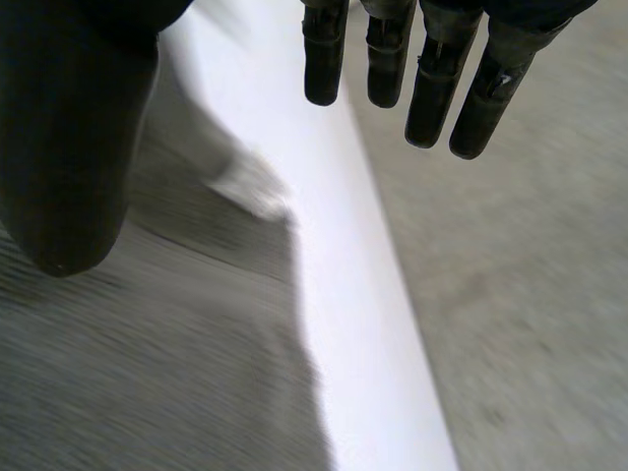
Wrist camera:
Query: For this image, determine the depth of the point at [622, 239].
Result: Its depth is about 0.497 m.
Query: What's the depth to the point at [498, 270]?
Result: Somewhere near 0.554 m.
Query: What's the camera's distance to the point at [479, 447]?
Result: Around 0.552 m.
